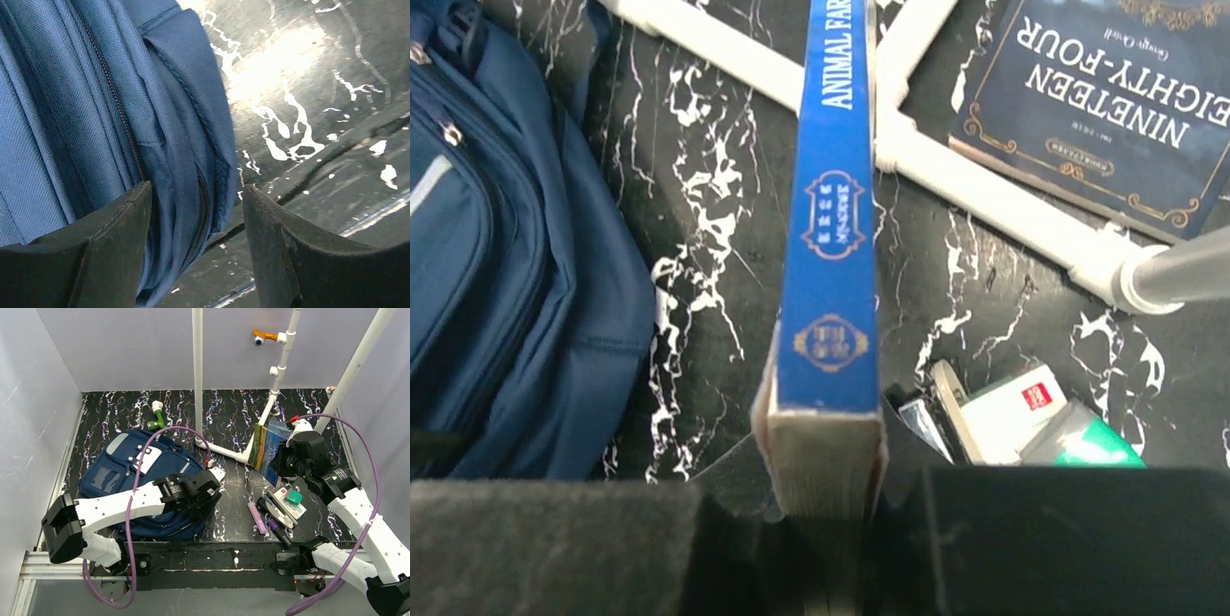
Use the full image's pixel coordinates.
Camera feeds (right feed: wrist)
1. What's the distance from my viewpoint to the blue book at (836, 218)? A rough figure will do. Use a full sentence.
The blue book at (836, 218) appears at a camera distance of 9 centimetres.
2. Range to the point at (838, 384)? A rough figure will do. Use a full sentence.
The distance from the camera to the point at (838, 384) is 7 centimetres.
3. I want to know how far the blue book at (836, 218) is from the point at (882, 309). A rough figure will do. Use a full sentence.
The real-world distance between the blue book at (836, 218) and the point at (882, 309) is approximately 26 centimetres.
4. Please tell me whether the point at (900, 448) or the point at (452, 409) is farther from the camera. Use a full sentence.
In terms of distance to the camera, between the point at (900, 448) and the point at (452, 409) the larger belongs to the point at (452, 409).
